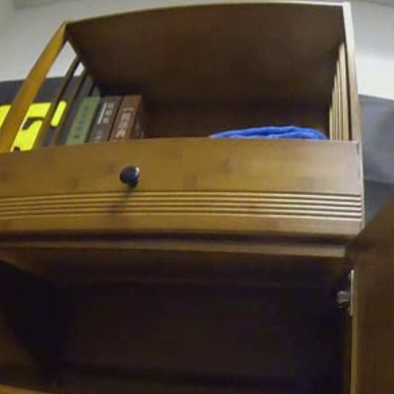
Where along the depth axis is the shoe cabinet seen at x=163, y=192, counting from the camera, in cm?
54.3 cm
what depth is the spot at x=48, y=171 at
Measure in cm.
60.2 cm
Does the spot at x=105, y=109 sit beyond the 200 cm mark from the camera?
no
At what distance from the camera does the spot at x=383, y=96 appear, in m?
1.396 m
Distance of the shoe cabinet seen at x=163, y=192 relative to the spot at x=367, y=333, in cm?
31.0 cm
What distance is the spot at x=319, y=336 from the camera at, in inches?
29.9 in
